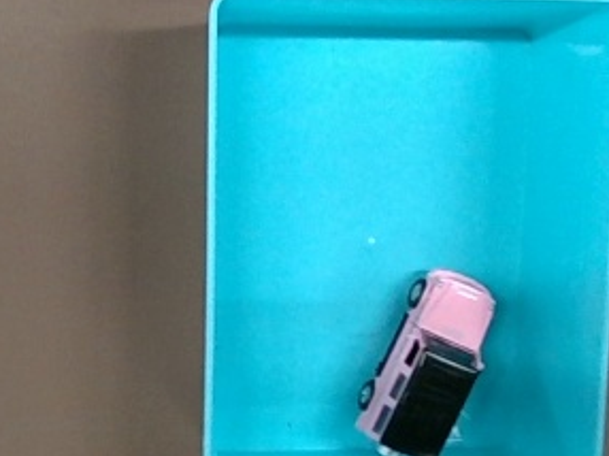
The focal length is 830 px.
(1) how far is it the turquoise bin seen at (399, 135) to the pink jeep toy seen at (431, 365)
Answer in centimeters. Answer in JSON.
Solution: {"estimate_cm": 15.2}
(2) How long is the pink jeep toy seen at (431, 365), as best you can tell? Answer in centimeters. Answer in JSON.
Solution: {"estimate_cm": 12.7}
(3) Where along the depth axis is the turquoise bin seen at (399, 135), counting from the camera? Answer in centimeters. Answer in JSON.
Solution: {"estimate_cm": 55.5}
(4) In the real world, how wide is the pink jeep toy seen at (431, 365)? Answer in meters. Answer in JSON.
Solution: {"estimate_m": 0.056}
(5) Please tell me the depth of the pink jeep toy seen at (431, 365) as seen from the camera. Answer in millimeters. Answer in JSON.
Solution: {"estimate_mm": 513}
